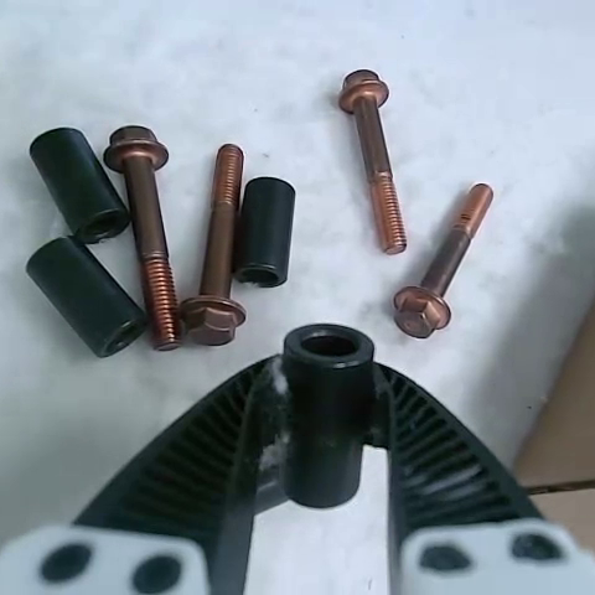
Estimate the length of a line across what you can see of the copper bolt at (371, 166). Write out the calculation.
Physical size ≈ 7.3 cm
Edge pixels: (360, 69), (381, 244)
Apparent size = sqrt((381 - 360)^2 + (244 - 69)^2) = 176 px
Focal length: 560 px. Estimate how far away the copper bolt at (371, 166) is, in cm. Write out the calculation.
Distance = focal length * physical size / apparent size = 560 * 7.3 / 176 = 23.2 cm
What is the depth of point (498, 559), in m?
0.074
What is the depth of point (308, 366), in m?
0.114
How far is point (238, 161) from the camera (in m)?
0.205
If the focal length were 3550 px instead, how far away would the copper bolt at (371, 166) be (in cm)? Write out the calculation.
Distance = focal length * physical size / apparent size = 3550 * 7.3 / 176 = 147.2 cm
